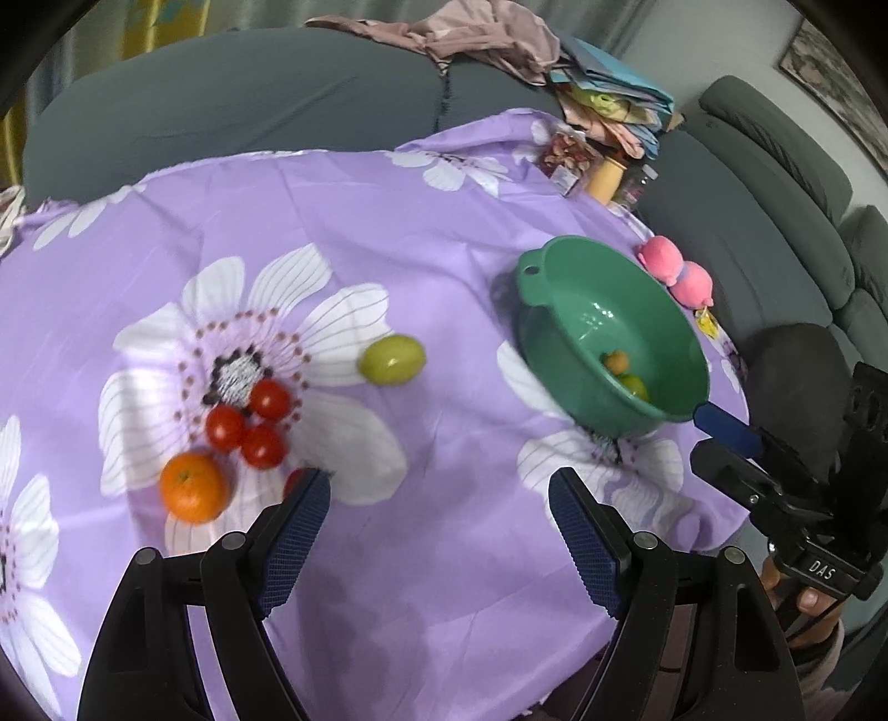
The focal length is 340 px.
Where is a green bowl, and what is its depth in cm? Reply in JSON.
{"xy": [590, 304], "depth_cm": 35.2}
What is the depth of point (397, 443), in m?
0.223
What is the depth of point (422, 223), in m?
0.352
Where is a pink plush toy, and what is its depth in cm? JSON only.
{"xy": [661, 259], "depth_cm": 50.7}
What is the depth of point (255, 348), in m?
0.204
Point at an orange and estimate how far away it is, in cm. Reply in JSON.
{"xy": [195, 491], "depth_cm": 13.7}
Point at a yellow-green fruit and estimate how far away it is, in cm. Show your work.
Location: (395, 359)
Endpoints: (371, 382), (415, 338)
Span in pixels = √((415 − 371)² + (382 − 338)²) = 62 px
Real span ≈ 4.2 cm
Depth = focal length × real span / span in pixels = 340 × 4.2 / 62 = 23.0 cm
